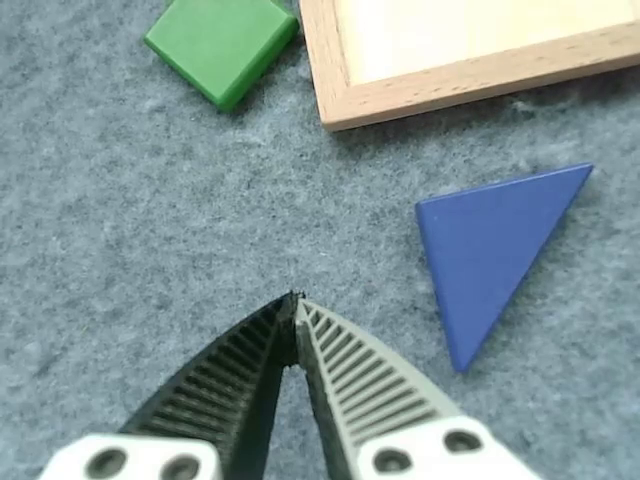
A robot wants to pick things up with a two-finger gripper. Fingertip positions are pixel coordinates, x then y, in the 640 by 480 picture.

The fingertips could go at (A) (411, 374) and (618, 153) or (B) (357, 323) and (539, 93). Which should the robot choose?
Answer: A

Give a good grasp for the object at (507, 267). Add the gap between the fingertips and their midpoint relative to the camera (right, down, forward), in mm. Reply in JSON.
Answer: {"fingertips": [[370, 249], [625, 237]], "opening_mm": 66, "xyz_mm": [47, 1, 124]}

